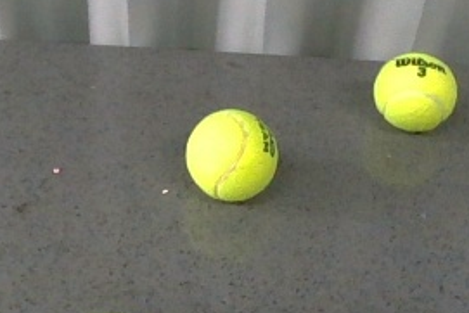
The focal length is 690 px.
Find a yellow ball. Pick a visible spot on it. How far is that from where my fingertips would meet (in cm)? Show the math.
Where the fingertips would meet: pixel (246, 230), depth ≈ 10.2 cm
Yellow ball: pixel (416, 83), depth ≈ 57.6 cm
Forward = object depth - fingertip depth = 57.6 - 10.2 = 47.4 cm
Right of the fingertips ≈ 18.3 cm
Down from the fingertips ≈ -2.2 cm
Total distance = √(forward² + right² + down²) = √(47.4² + 18.3² + (-2.2)²) = 50.9 cm
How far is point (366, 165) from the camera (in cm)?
56.3
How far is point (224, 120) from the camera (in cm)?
49.5
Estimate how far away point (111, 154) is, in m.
0.56
